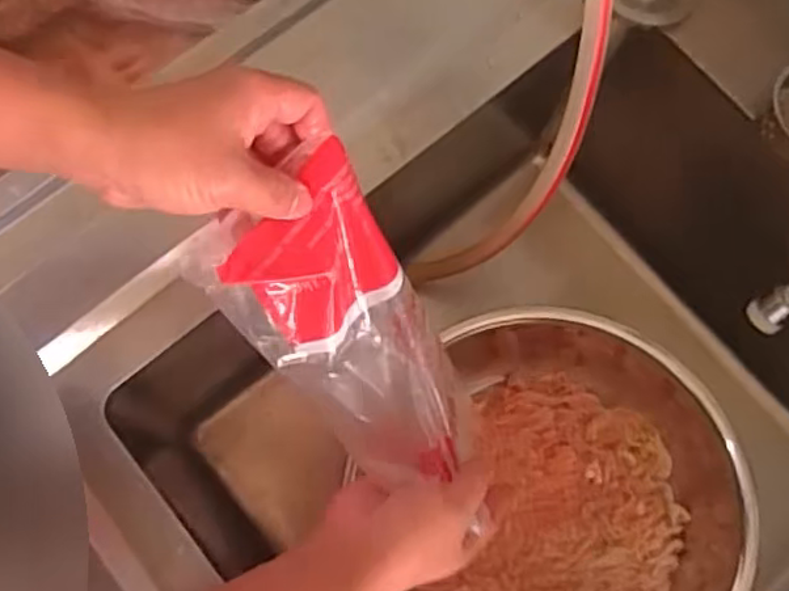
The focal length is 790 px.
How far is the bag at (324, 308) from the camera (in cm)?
47.1
